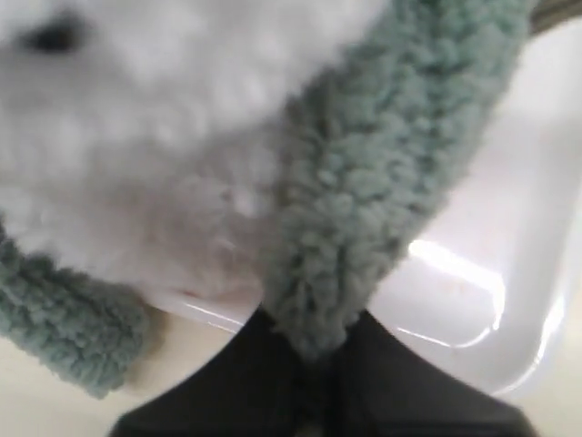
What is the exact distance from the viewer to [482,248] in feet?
0.55

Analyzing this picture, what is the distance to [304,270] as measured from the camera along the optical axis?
0.08 metres

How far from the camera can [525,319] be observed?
161 millimetres

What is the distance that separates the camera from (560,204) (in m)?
0.17

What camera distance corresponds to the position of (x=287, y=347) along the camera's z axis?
0.259ft

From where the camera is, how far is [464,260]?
0.17m

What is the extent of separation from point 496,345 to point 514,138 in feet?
0.26

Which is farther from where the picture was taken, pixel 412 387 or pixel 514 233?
pixel 514 233

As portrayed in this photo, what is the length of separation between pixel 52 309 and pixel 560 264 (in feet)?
0.55

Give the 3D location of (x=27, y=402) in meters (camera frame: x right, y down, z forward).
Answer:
(-0.104, 0.080, 0.180)

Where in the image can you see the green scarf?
(382,182)

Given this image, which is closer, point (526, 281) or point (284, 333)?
point (284, 333)

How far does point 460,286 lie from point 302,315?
0.10 m

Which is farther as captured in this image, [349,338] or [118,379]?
[118,379]

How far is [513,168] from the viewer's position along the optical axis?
17.3 cm

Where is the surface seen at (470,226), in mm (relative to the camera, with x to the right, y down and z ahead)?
(68, 10, 171)

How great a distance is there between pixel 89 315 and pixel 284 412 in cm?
9.7

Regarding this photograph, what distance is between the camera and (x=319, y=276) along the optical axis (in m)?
0.08
